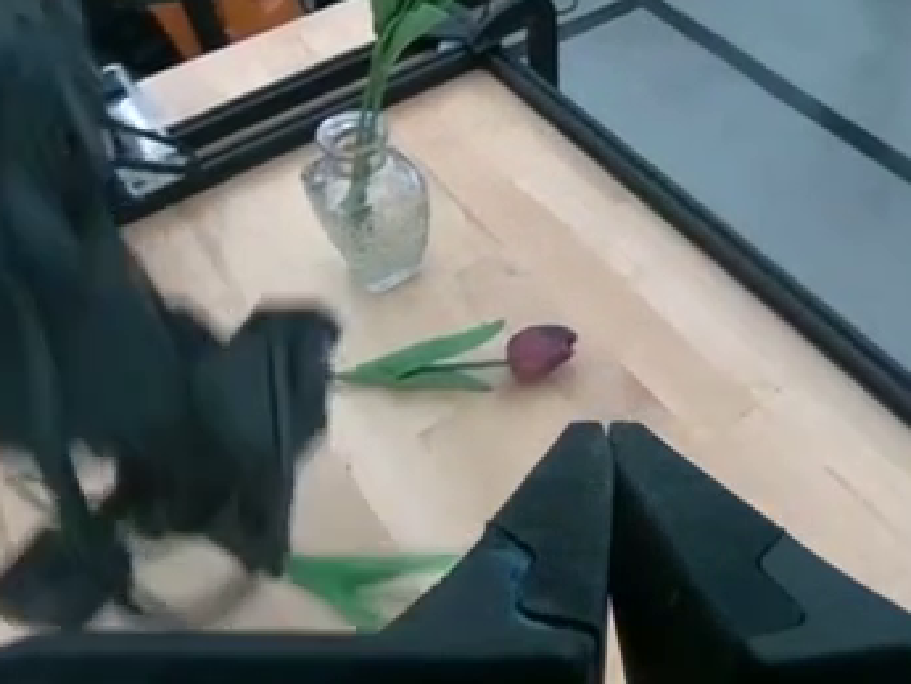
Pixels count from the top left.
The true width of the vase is 7.5 cm.
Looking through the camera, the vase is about 55.7 cm away.
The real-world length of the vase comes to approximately 13.1 cm.
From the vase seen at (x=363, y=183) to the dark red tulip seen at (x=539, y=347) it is 15.7 cm.
